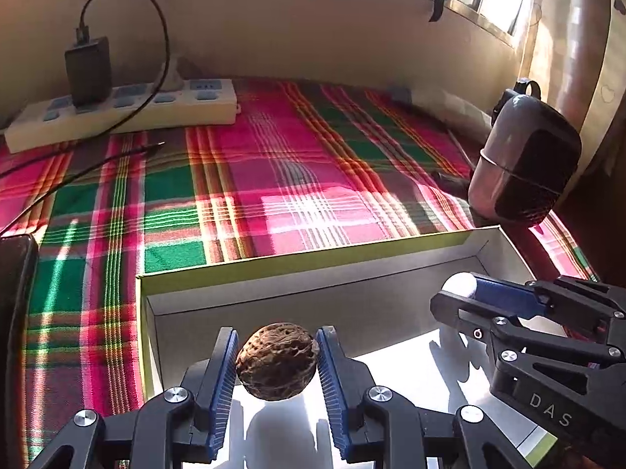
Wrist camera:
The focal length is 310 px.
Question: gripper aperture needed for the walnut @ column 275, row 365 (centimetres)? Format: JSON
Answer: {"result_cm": 2.7}

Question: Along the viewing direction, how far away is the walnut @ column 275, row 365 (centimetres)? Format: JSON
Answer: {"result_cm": 9.9}

